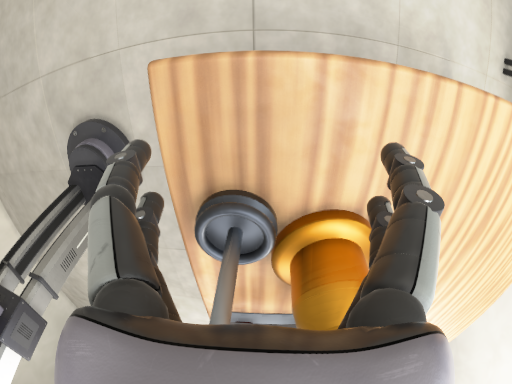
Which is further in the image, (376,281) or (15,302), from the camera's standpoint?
(15,302)

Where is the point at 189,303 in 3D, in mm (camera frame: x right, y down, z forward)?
(-579, 970, 1864)

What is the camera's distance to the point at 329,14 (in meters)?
0.709

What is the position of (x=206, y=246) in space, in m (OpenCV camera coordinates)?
(-0.065, 0.072, 0.304)

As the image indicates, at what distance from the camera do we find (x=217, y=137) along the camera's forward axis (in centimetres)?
25.5

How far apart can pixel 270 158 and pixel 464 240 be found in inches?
16.11

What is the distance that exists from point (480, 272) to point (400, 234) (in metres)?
0.656

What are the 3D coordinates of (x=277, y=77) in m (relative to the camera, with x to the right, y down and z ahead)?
(0.021, -0.113, 0.215)

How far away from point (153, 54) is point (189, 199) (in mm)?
859

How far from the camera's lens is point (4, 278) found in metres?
0.512

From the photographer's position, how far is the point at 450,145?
0.234 meters

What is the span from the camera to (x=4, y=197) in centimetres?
137.9

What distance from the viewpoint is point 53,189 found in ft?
4.152

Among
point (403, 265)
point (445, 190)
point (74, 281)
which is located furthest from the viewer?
point (74, 281)

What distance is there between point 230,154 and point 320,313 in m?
0.201

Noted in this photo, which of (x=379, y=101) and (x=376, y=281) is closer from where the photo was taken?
(x=376, y=281)

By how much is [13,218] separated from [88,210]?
6.271 feet

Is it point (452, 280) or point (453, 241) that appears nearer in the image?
point (453, 241)

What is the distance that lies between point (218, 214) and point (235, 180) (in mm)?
46

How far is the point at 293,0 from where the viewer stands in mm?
690

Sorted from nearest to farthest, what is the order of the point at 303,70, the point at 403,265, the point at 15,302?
1. the point at 403,265
2. the point at 303,70
3. the point at 15,302

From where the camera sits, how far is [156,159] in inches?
43.58

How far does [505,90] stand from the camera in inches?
27.97
